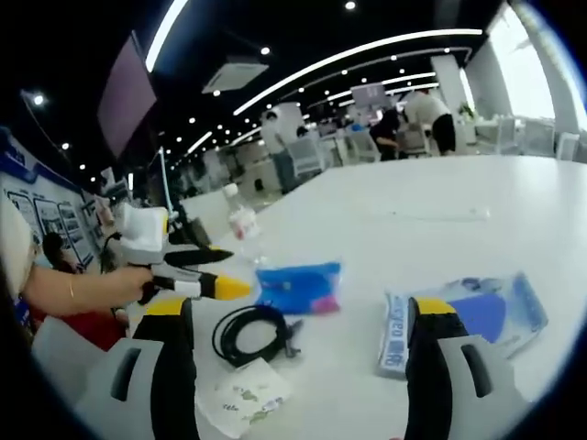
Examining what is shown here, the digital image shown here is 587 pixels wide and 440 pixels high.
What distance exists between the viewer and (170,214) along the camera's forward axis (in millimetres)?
563

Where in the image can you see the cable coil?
(251, 335)

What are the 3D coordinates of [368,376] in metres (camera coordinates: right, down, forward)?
(0.070, 0.158, 0.134)

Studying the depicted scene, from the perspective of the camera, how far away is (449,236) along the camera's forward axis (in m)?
0.269

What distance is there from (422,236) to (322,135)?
337.0 centimetres

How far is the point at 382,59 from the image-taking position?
3.309 metres

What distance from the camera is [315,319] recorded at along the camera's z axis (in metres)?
0.232

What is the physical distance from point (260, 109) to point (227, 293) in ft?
18.544

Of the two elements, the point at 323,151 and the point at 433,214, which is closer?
the point at 433,214

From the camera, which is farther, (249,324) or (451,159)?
(451,159)

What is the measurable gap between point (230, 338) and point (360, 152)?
2773 millimetres

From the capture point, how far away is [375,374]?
0.133 metres

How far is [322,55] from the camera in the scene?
2.946 meters

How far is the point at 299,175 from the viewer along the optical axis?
279.2 centimetres

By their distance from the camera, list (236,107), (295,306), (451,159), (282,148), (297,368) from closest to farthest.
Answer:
(297,368) < (295,306) < (451,159) < (282,148) < (236,107)

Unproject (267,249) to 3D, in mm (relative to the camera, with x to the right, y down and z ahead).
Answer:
(-72, 80, 460)

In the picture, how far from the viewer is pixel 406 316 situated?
0.167 metres

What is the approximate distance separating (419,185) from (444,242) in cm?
30.7
